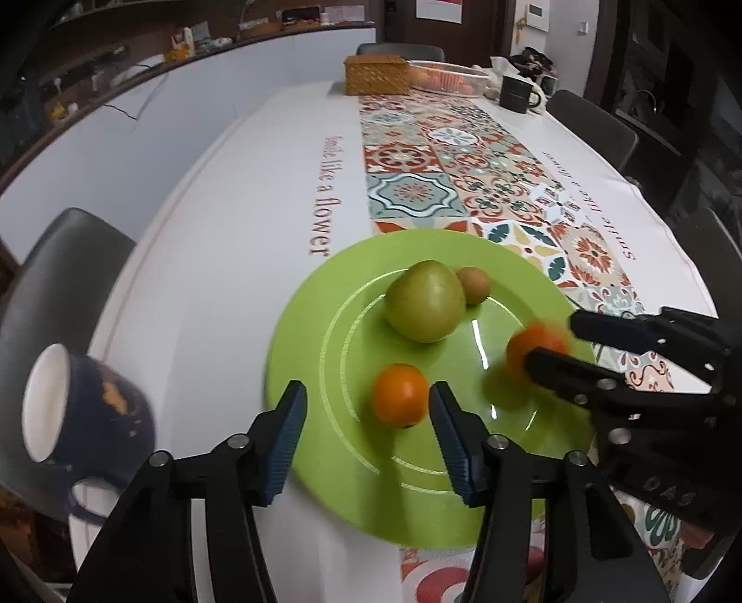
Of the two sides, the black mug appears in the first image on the right.
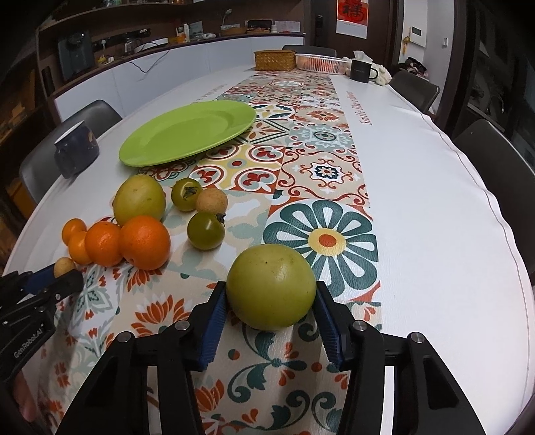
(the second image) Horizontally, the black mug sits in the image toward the right.
